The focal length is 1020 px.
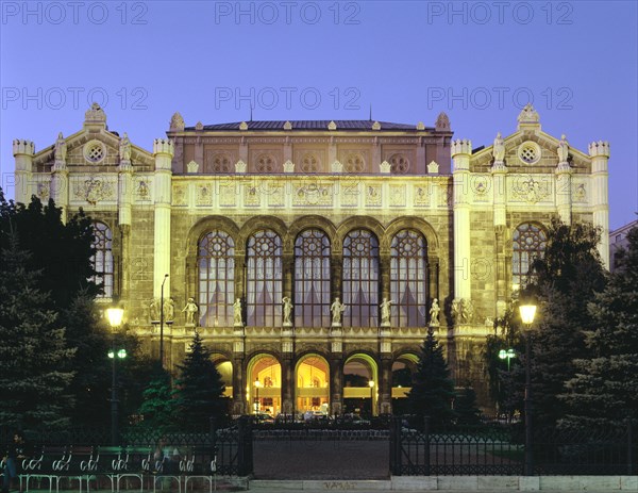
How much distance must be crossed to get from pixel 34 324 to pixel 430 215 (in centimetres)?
4310

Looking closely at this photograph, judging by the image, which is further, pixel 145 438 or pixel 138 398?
pixel 138 398

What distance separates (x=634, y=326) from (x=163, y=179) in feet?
151

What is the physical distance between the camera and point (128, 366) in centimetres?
6047

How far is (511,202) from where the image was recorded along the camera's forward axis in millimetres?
71875

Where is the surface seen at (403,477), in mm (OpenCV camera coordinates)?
(2309, 6304, 27891)

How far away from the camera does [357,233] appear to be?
240ft

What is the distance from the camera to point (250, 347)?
71.2 metres

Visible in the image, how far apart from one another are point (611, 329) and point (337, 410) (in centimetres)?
3904

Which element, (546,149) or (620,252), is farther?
(546,149)

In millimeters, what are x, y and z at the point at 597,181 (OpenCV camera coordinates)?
(19508, -4551, 71625)

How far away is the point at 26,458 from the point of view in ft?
95.0

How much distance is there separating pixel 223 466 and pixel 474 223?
45818mm

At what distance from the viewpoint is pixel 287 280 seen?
72188 mm

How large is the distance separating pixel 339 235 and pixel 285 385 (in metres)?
11.1

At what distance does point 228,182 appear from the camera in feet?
238

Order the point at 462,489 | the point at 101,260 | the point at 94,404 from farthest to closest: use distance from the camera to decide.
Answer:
the point at 101,260
the point at 94,404
the point at 462,489

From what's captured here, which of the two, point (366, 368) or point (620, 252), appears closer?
point (620, 252)

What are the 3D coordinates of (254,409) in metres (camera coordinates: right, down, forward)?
(-4.66, 11.79, 74.00)

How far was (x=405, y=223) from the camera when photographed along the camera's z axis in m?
72.2

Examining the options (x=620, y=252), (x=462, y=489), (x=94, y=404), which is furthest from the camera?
(x=94, y=404)

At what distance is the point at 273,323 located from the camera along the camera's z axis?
72438mm

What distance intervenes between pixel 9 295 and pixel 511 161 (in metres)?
46.8
